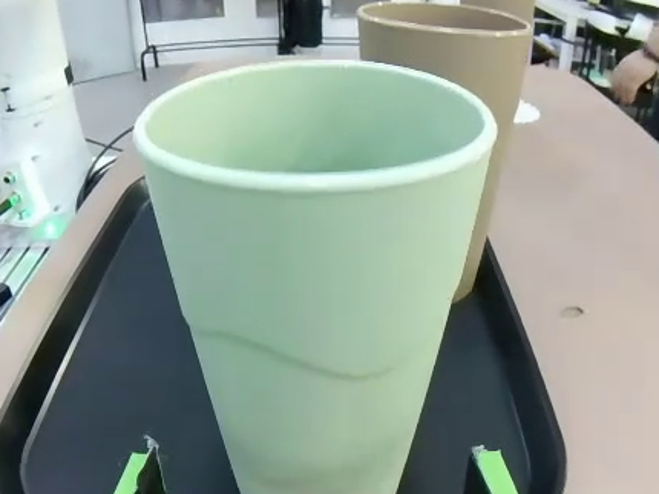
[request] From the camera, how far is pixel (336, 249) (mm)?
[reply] approx. 103 mm
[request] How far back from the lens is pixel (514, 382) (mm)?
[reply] approx. 265 mm
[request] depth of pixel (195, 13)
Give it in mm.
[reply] approx. 3754 mm
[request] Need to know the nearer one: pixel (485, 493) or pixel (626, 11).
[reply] pixel (485, 493)
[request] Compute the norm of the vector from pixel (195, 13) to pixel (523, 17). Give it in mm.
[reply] approx. 3745 mm
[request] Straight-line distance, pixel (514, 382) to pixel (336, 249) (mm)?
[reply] approx. 198 mm
